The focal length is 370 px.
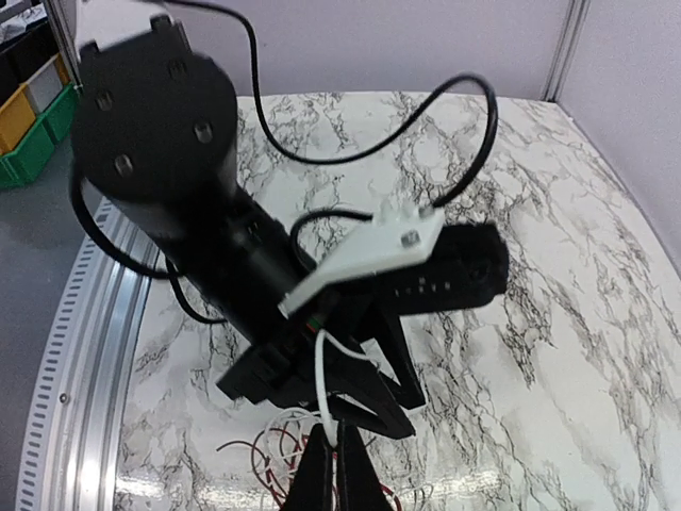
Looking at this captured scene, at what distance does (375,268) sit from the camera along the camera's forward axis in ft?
0.438

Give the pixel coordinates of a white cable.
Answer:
(319, 383)

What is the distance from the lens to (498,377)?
1.002ft

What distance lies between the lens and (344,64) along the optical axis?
0.662m

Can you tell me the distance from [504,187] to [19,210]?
2.552ft

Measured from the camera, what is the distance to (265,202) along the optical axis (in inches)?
17.73

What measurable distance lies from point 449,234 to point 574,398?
0.287m

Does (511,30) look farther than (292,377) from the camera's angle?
Yes

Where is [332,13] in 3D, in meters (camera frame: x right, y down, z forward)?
(0.002, -0.439, 0.578)

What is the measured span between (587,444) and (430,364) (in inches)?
7.13

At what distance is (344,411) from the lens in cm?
19.0

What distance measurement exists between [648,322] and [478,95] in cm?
50.7

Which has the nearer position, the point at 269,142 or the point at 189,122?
the point at 189,122

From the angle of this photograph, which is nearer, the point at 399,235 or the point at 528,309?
the point at 399,235

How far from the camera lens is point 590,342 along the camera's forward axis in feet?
1.049

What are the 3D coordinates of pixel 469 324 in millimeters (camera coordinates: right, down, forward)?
(137, 71, 342)

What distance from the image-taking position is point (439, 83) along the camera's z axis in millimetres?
696

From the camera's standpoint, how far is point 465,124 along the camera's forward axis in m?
0.566
